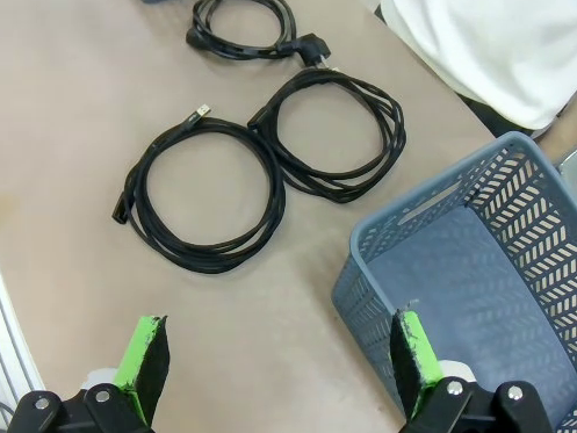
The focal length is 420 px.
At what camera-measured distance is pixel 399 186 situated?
46.2cm

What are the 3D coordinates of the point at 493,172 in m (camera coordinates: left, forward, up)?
(-0.212, 0.396, 0.044)

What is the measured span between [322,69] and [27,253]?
16.01 inches

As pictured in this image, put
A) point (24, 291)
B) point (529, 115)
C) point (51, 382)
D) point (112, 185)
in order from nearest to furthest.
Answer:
point (51, 382), point (24, 291), point (112, 185), point (529, 115)

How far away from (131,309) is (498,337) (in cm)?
37.4

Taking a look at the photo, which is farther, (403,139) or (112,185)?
(403,139)

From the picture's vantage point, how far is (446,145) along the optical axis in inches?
19.48

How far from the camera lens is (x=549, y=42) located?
0.428 metres

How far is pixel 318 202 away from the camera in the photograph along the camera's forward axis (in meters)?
0.442

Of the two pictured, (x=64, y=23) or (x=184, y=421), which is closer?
(x=184, y=421)

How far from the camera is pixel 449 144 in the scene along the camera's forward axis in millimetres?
496

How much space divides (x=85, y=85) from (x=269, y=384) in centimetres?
42.0

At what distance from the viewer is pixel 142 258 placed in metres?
0.396

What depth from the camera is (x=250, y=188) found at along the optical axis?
1.444 ft

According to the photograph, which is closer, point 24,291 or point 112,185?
point 24,291

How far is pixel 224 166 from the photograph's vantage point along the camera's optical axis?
44.8cm

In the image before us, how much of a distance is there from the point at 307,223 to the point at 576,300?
302 mm

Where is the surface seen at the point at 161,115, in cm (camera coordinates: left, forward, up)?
(14.8, 46.8, 11.8)

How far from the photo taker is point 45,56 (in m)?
0.493

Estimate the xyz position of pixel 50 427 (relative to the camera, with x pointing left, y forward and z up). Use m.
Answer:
(0.053, 0.076, -0.049)

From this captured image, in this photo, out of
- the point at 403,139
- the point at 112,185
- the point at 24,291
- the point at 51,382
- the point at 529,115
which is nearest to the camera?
the point at 51,382

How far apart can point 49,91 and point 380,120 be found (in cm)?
42.5

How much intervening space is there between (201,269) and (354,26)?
0.418 meters
